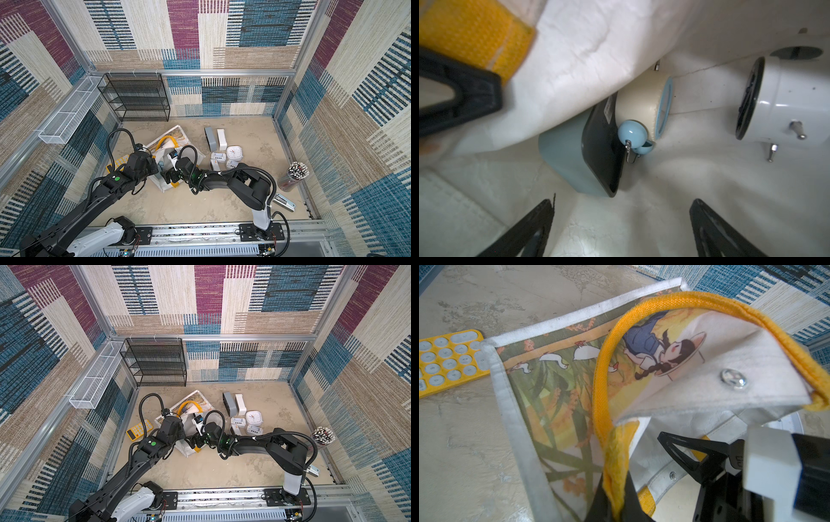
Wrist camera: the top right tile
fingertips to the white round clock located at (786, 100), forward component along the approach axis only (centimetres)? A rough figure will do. 5
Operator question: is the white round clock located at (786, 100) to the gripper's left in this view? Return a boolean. False
